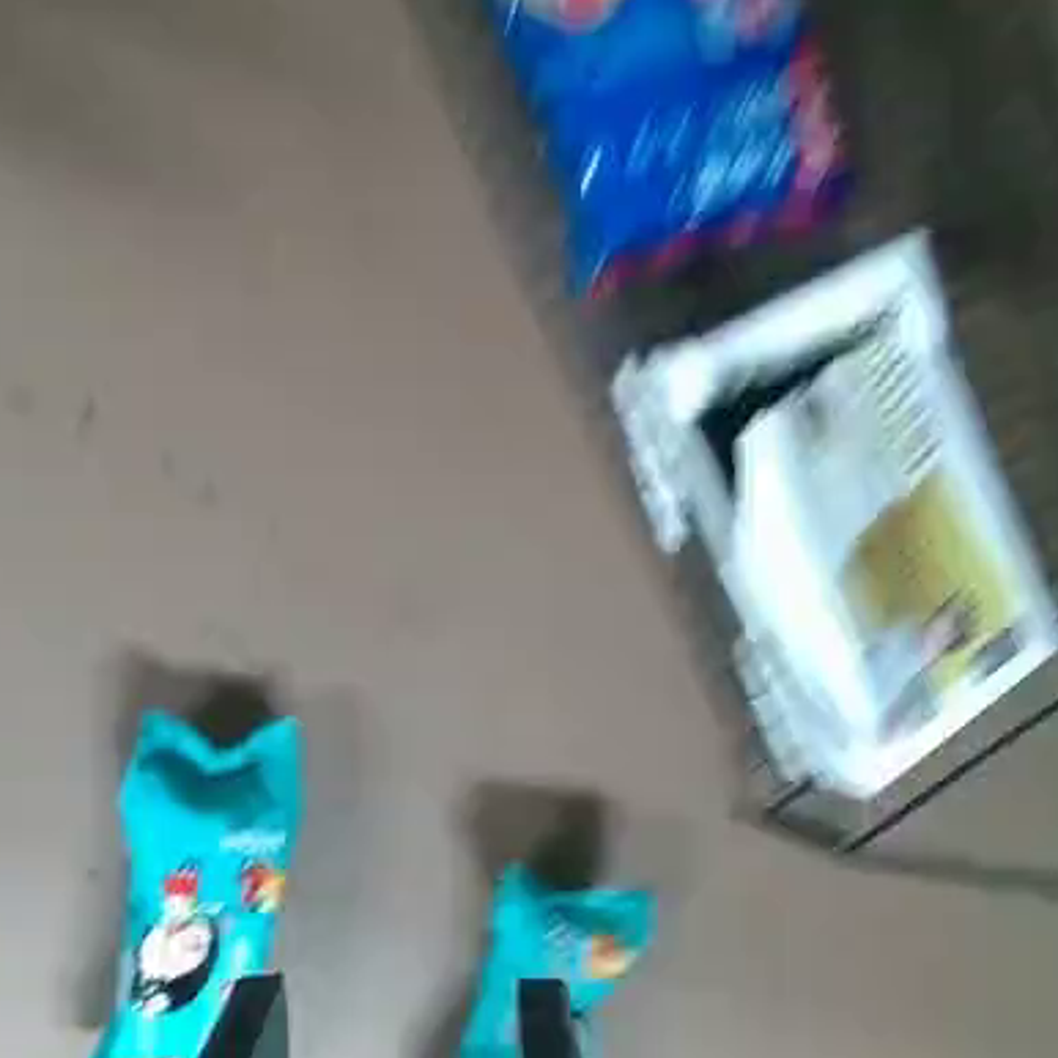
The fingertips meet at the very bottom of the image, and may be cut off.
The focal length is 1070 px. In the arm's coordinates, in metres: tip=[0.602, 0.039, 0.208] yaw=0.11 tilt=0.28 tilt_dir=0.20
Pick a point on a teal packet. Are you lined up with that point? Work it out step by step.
Teal packet: pixel (206, 812)
Going straight down, the gripper lands at: (278, 786)
Gap right in the picture ≈ -0.022 m
Gap up in the picture ≈ -0.005 m
Picture right, in the arm's axes = (cos(yaw), sin(yaw)) = (cos(0.11), sin(0.11)) = (0.994, 0.110)
Picture up, in the arm's axes = (-sin(yaw), cos(yaw)) = (-0.110, 0.994)
Move = gap right * picture right + gap up * picture up = -0.022 * (0.994, 0.110) + (-0.005) * (-0.110, 0.994) = (-0.021, -0.007) m
Target = tip + move = (0.602, 0.039) + (-0.021, -0.007) = (0.581, 0.032) m
Distance to move = sqrt((-0.021)^2 + (-0.007)^2) = 0.022 m
Lined up (within 0.02 m)? 0.022 >= 0.02, so no
